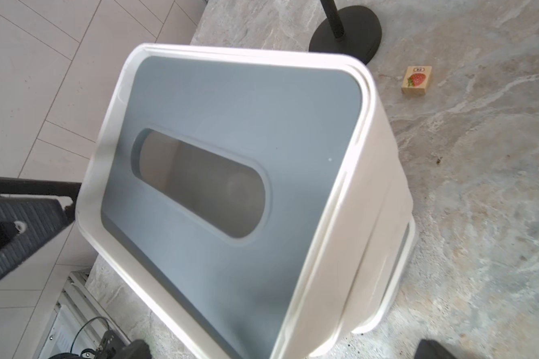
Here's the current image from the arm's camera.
[request] In a per-half count of items, which half's total, left or right, does the small wooden cube at (417,73) add to?
[reply] right
[request] If the camera were rotated 180 degrees about its viewing axis, would the small wooden cube at (417,73) appear to the left of the gripper?
[reply] yes
[request] If someone accidentally deleted half the image and the part of the black round stand at (361,39) survived, which half went, left or right?
[reply] left
